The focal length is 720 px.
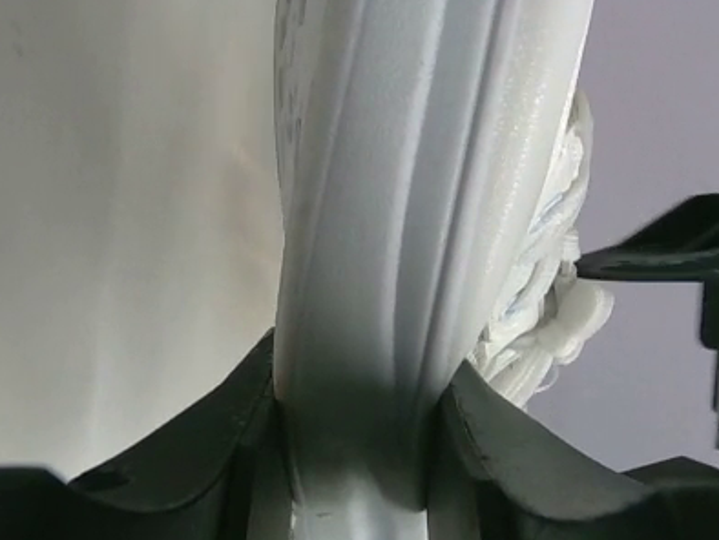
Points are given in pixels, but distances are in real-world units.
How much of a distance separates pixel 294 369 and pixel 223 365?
238 millimetres

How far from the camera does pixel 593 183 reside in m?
0.79

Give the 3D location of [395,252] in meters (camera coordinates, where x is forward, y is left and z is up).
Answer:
(0.101, -0.005, 0.002)

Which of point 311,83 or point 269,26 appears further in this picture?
point 269,26

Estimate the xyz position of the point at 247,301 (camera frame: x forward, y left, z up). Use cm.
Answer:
(35.1, 5.5, -1.6)

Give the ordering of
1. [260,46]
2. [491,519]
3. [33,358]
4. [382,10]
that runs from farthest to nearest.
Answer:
1. [260,46]
2. [33,358]
3. [382,10]
4. [491,519]

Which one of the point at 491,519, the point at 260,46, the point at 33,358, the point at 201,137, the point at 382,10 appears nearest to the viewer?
the point at 491,519

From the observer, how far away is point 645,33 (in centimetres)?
76.3

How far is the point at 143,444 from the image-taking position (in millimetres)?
88

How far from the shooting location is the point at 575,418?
0.81m

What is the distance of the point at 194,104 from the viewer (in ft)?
0.93

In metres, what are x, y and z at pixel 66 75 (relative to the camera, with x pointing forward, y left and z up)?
(0.218, 0.091, 0.060)

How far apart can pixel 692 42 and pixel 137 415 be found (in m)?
0.71

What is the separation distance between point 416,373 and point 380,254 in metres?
0.02

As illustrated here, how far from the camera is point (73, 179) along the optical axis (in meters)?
0.23

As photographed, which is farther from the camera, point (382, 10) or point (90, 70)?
point (90, 70)

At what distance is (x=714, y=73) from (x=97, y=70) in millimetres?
700

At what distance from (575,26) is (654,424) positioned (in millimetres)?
772

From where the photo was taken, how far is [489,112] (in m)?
0.10

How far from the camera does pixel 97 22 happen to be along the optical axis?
22.7cm

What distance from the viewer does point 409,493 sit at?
12.0cm

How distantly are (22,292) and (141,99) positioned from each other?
0.08 m
